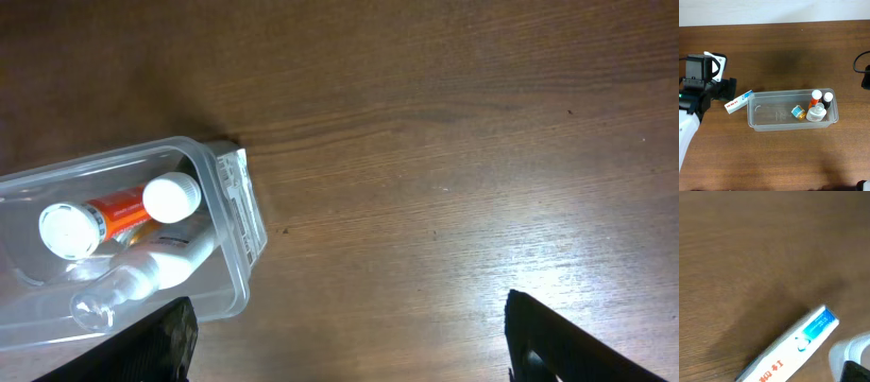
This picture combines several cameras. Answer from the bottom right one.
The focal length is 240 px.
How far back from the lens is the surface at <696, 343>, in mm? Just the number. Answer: 283
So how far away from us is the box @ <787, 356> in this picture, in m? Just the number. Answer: 0.242
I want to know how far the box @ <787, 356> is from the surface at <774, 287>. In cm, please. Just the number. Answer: 9.6
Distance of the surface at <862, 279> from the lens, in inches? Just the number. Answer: 12.6
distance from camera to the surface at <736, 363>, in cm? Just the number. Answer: 28.2
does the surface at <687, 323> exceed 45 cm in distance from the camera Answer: no
